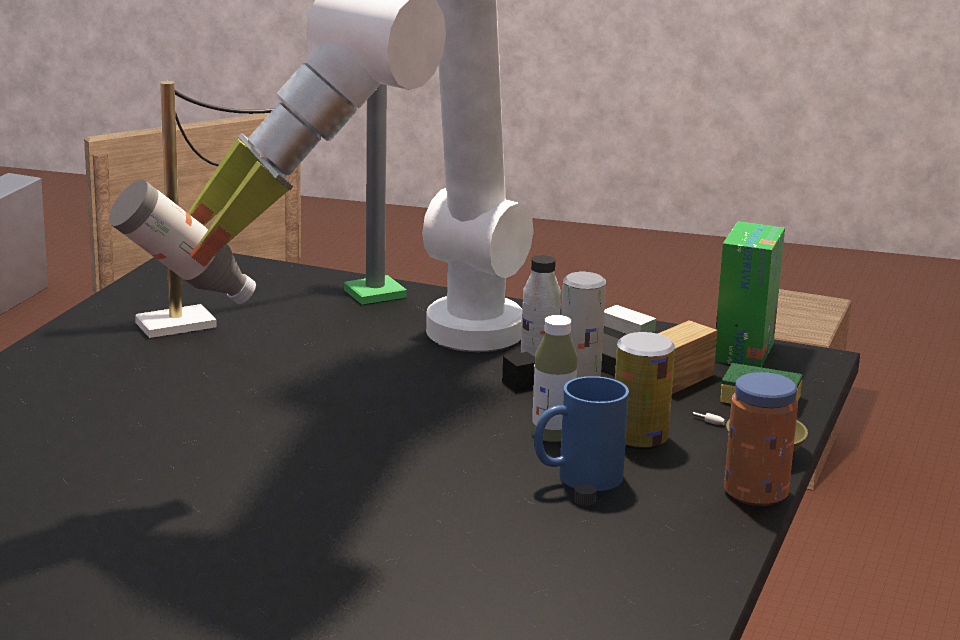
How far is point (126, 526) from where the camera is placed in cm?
186.8

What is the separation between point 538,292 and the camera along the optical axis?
2.248 metres

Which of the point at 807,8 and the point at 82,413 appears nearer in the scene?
the point at 82,413

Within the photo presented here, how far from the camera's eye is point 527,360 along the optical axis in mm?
2217

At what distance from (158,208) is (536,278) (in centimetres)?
58.4

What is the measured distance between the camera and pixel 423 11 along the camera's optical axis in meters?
1.836

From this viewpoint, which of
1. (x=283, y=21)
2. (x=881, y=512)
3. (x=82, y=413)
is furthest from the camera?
(x=283, y=21)

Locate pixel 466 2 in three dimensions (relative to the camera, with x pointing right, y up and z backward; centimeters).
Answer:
(-1.6, 37.8, -214.4)

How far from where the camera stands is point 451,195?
2279mm

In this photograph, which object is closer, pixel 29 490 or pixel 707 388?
pixel 29 490

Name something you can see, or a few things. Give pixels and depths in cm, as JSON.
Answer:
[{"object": "block", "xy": [628, 320], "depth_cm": 238.9}, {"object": "jar", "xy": [761, 439], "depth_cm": 191.6}]

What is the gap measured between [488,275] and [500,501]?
0.448 metres

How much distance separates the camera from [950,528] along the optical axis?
373.6cm

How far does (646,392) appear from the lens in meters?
2.042

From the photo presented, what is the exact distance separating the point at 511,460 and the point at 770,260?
1.482ft

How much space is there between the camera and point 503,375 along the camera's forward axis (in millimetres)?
2235

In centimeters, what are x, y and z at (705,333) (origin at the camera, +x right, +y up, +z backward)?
(28.1, -1.7, -224.4)

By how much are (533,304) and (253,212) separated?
51.0 cm
